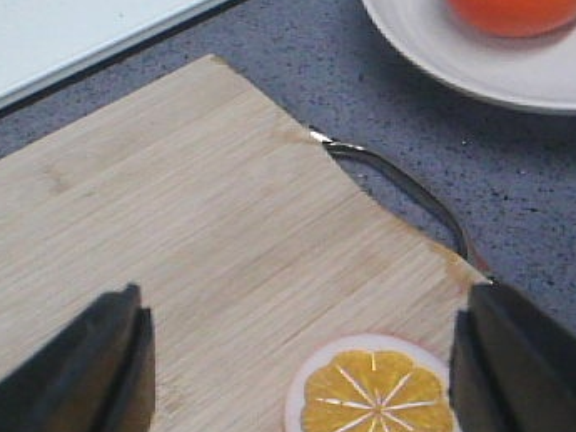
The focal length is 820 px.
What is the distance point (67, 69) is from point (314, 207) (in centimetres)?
15.4

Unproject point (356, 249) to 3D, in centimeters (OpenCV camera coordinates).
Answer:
(2.6, 1.2, 31.0)

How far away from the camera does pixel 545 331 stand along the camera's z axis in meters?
0.10

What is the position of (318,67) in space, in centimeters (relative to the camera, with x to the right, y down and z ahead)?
(1.5, -7.4, 40.3)

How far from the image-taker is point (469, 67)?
37.2 cm

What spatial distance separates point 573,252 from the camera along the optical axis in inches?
12.72

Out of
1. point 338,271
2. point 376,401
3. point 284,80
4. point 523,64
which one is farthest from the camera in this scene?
point 284,80

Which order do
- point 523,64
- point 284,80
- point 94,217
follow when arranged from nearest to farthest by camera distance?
point 94,217 < point 523,64 < point 284,80

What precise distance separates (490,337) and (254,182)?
0.23 meters

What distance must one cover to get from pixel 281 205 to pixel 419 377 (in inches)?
3.56

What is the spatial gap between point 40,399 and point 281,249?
0.23 m

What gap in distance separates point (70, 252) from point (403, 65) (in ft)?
0.61

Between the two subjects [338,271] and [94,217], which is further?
[94,217]

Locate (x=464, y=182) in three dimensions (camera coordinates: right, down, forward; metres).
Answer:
(0.076, -0.014, 0.349)

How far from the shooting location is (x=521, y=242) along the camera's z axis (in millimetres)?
328

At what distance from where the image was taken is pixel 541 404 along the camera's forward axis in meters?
0.09

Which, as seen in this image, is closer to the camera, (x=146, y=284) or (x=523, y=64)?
(x=146, y=284)

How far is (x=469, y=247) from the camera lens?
0.32m

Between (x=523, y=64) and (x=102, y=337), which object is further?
(x=523, y=64)

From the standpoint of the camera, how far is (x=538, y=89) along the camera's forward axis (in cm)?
35.9

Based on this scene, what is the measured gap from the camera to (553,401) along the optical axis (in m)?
0.09

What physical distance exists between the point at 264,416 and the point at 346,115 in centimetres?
16.0

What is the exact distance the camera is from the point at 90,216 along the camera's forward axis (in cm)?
32.9
